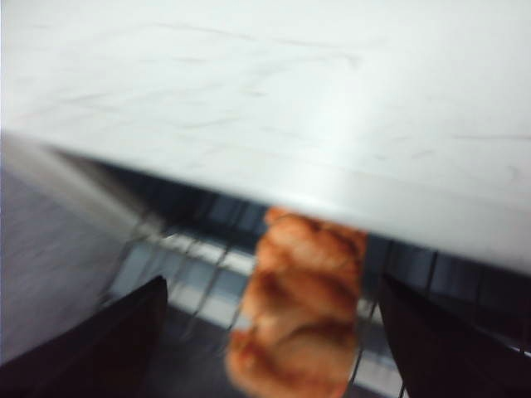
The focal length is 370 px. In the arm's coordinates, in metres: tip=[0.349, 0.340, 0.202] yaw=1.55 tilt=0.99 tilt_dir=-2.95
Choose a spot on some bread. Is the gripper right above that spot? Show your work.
Bread: at (302, 302)
Spot straight below the gripper: (304, 323)
Gap right in the picture ≈ 0.000 m
Gap up in the picture ≈ 0.008 m
Picture right, in the arm's axes = (cos(yaw), sin(yaw)) = (cos(1.55), sin(1.55)) = (0.021, 1.000)
Picture up, in the arm's axes = (-sin(yaw), cos(yaw)) = (-1.000, 0.021)
Move = gap right × picture right + gap up × picture up = 0.000 × (0.021, 1.000) + 0.008 × (-1.000, 0.021) = (-0.008, 0.000) m
New position = tip + move = (0.349, 0.340) + (-0.008, 0.000) = (0.341, 0.340) m
Distance to move = √((-0.008)² + 0.000²) = 0.008 m
Lined up (within 0.02 m)? 0.008 < 0.02, so yes
